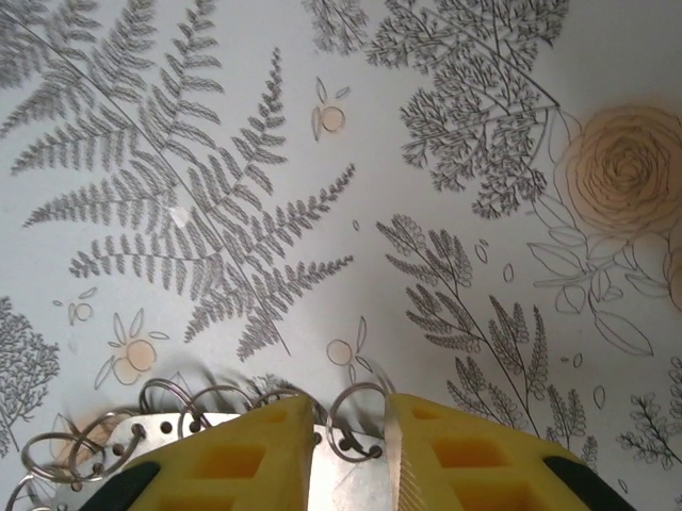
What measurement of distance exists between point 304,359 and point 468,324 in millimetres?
53

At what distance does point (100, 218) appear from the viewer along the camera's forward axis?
137 millimetres

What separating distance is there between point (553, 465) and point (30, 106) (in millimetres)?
174

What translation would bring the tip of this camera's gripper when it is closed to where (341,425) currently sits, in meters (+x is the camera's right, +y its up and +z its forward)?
(-0.002, -0.020, 0.041)

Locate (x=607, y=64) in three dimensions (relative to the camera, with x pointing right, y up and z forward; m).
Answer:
(0.078, 0.057, 0.122)

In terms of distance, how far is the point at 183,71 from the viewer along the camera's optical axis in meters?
0.132

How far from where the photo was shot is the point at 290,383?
0.135m

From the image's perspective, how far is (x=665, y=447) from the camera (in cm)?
12.7

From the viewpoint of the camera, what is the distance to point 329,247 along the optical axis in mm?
132

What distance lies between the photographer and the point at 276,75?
13.0 centimetres

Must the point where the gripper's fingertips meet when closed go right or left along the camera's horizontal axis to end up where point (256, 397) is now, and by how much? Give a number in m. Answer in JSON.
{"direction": "left", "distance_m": 0.030}

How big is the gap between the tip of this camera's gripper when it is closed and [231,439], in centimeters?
3.1

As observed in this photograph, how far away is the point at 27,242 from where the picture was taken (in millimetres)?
139

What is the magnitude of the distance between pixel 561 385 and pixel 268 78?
0.133 m

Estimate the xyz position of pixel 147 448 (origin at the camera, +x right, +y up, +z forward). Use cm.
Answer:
(-6.3, -6.3, 13.3)

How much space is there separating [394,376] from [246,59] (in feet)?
0.363

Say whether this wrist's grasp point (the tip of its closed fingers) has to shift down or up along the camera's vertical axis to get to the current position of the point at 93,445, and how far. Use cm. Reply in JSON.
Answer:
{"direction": "down", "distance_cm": 2.9}

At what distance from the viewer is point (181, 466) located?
0.205ft

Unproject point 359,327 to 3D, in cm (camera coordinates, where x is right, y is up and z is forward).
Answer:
(0.5, -2.3, 13.2)

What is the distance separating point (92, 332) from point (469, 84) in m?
0.146

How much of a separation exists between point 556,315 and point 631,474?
55 mm

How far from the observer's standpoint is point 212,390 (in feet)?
0.432
